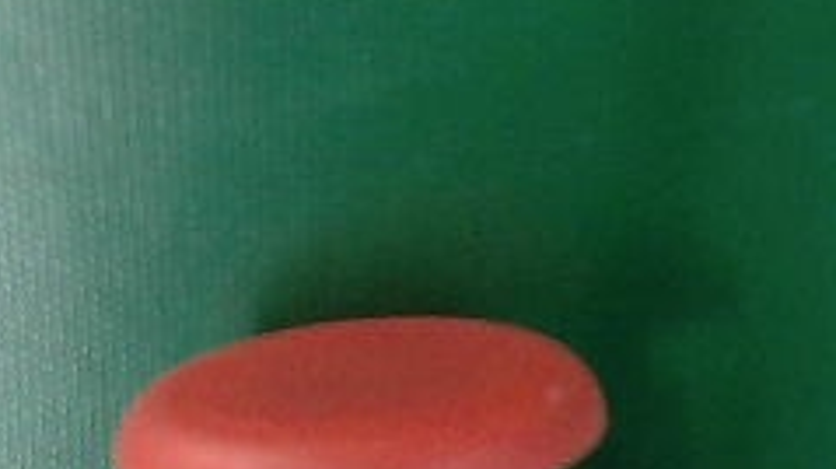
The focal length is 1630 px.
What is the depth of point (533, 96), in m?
0.144
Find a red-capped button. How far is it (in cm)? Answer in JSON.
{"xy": [376, 432], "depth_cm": 12.8}
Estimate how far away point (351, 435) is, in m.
0.128
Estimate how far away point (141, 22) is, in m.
0.144
